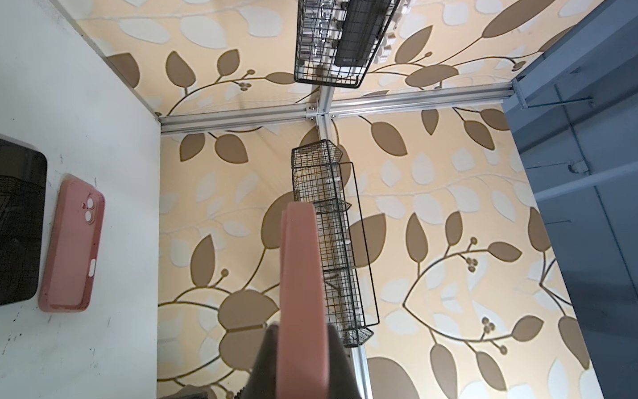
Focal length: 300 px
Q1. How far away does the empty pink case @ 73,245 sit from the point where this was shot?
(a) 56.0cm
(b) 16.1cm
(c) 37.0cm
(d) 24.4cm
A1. (c)

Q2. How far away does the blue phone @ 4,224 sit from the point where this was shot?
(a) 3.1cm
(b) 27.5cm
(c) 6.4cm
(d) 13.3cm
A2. (b)

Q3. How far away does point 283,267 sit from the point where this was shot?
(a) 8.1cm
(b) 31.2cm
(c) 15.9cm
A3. (a)

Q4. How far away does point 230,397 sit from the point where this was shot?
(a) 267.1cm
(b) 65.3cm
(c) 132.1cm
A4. (b)

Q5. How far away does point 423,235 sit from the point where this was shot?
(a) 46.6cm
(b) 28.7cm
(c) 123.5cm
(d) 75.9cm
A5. (d)

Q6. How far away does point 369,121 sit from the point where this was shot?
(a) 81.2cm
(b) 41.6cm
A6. (a)

